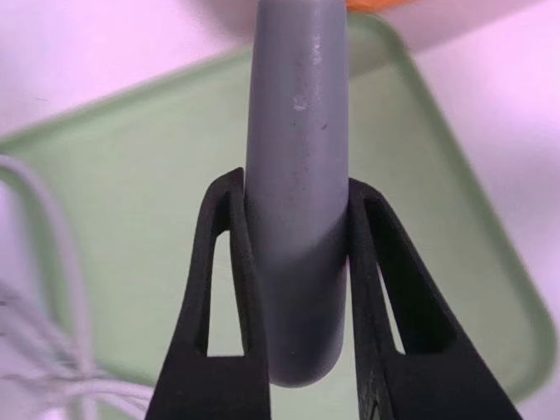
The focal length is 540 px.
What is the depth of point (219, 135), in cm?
33.3
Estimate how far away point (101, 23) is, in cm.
34.0
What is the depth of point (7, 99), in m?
0.319
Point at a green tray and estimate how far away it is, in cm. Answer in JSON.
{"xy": [128, 157], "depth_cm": 32.0}
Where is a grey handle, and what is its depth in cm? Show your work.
Position in the image: (299, 91)
Opposite edges: (245, 190), (347, 190)
Size in the image = 347 - 245 = 102 px
Real size ≈ 2.4 cm
Distance = focal length × real size / size in the image = 540 × 2.4 / 102 = 12.7 cm
